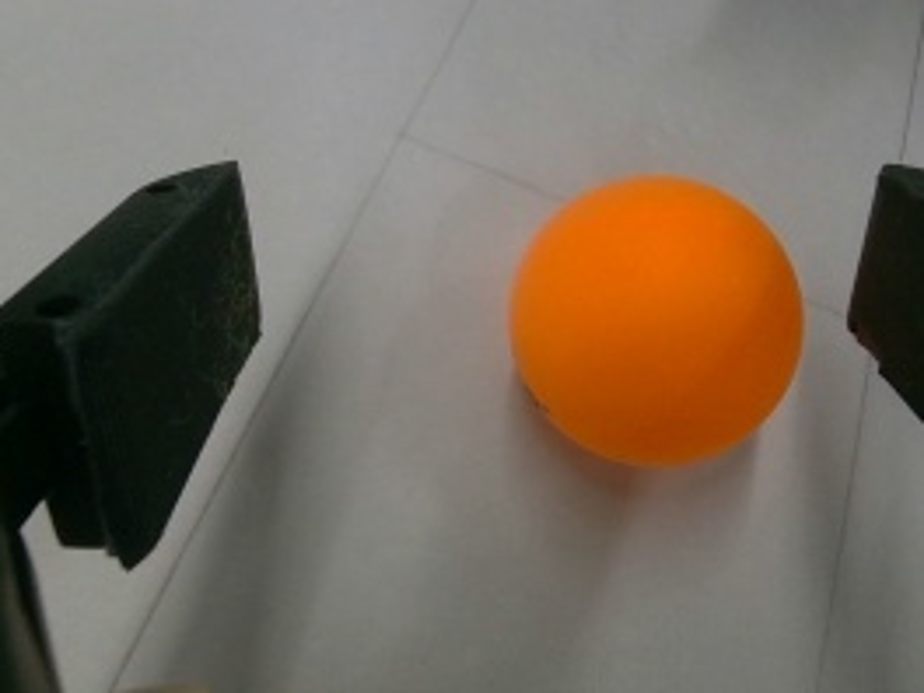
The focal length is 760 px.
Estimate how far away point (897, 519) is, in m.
0.122
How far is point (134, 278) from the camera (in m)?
0.067
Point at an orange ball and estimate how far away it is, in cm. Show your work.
Location: (652, 292)
Endpoints: (512, 322), (799, 322)
Apparent span = 799 - 512 = 287 px
True span ≈ 3.6 cm
Distance = focal length * true span / apparent span = 760 * 3.6 / 287 = 9.5 cm
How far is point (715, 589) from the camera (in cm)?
11.3
